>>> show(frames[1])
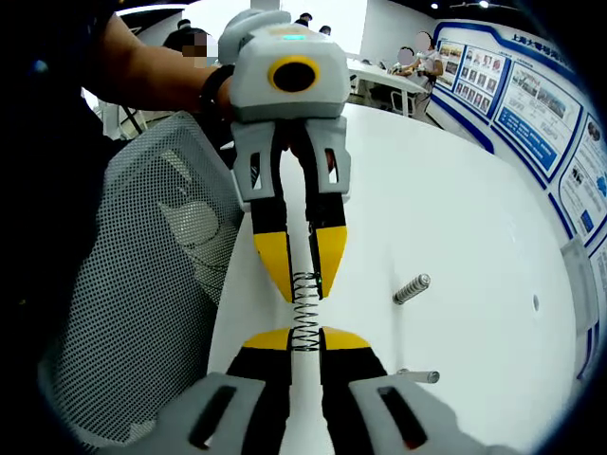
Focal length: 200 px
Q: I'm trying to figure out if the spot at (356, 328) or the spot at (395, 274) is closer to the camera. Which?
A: spot at (356, 328)
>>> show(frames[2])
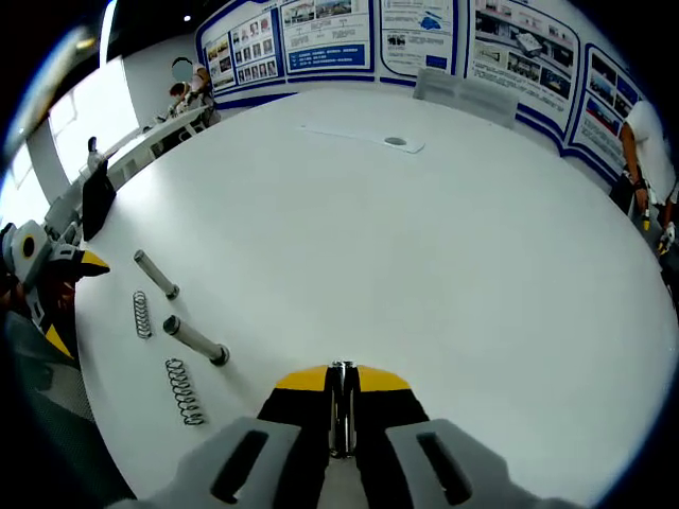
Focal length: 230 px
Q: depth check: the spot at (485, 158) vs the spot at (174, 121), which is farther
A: spot at (174, 121)
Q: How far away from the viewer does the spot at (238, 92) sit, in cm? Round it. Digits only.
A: 246
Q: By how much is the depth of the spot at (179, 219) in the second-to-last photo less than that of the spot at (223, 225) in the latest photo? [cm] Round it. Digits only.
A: 3
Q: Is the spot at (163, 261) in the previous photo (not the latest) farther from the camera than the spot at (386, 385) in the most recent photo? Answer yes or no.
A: yes
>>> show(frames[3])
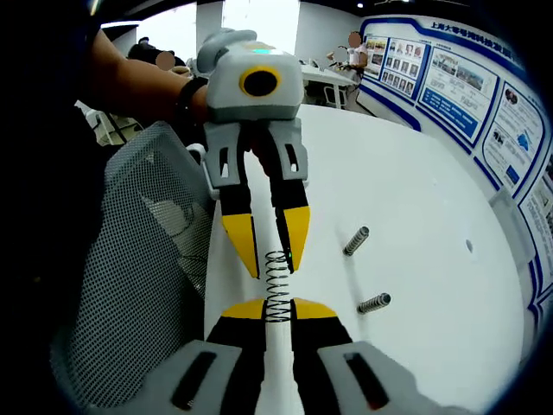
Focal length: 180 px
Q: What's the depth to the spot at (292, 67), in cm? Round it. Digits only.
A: 9
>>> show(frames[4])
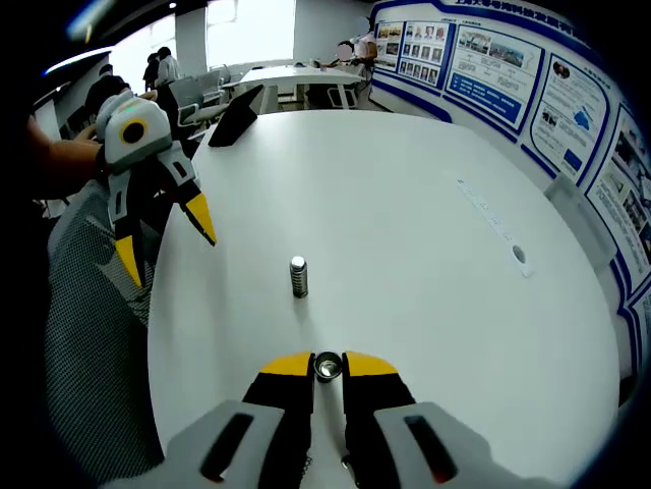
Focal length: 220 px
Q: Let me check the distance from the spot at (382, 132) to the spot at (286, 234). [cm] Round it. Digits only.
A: 45
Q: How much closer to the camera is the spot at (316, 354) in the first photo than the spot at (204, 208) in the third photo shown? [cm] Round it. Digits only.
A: 12
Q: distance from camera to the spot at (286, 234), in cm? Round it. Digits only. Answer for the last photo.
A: 27
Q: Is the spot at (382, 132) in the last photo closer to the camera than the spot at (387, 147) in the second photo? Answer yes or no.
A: no
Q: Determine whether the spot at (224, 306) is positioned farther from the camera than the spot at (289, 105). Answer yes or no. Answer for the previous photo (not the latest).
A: yes
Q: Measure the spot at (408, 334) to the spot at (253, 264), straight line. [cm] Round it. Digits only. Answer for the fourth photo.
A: 19
